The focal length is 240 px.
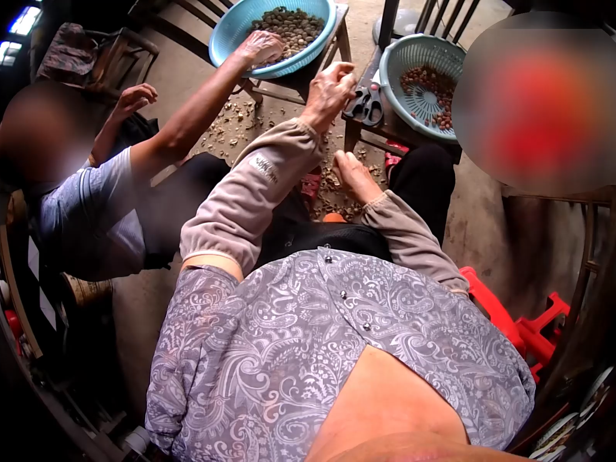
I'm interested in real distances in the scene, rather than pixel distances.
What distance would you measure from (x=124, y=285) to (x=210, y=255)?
127.9 cm

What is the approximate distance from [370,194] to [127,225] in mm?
623

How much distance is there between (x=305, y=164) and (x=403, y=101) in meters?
0.34

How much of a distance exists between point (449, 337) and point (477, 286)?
2.209 feet

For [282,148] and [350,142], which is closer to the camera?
[282,148]

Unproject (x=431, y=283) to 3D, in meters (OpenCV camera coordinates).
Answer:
(0.169, 0.073, 0.290)

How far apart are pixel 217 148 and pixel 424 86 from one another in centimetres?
84.1

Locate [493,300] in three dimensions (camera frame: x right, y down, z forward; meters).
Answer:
(0.604, 0.234, 0.578)

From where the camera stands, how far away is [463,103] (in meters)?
0.68

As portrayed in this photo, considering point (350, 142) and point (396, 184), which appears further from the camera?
point (350, 142)

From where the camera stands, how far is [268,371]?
0.17 metres

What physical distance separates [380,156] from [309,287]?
72.5cm

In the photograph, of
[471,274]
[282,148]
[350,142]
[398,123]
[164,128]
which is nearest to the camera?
[282,148]

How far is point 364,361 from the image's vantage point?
19.2 cm

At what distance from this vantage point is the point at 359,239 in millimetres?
403

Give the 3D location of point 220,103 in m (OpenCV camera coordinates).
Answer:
(-0.178, -0.252, 0.401)

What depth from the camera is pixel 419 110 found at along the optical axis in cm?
47.5

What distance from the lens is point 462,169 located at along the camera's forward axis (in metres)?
0.77

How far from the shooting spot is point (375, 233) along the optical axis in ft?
1.35

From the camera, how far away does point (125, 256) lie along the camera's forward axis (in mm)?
531

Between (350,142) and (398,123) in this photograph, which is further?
(350,142)

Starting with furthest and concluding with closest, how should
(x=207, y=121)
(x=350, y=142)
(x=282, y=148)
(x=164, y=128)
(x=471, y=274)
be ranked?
(x=471, y=274)
(x=350, y=142)
(x=207, y=121)
(x=164, y=128)
(x=282, y=148)

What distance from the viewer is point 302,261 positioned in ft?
1.01
